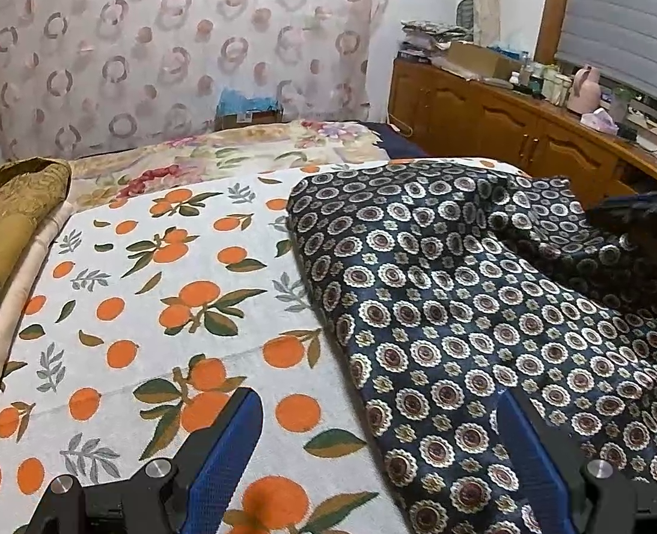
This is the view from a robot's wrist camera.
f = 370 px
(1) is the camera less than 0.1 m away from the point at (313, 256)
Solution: no
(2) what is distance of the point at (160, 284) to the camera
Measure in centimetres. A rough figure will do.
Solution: 23 cm
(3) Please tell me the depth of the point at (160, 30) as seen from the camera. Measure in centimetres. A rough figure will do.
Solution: 146 cm
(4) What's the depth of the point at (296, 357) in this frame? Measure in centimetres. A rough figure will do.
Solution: 19 cm
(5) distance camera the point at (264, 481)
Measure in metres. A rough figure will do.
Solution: 0.14 m
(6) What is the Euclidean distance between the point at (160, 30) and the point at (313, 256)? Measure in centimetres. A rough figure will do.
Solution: 191 cm
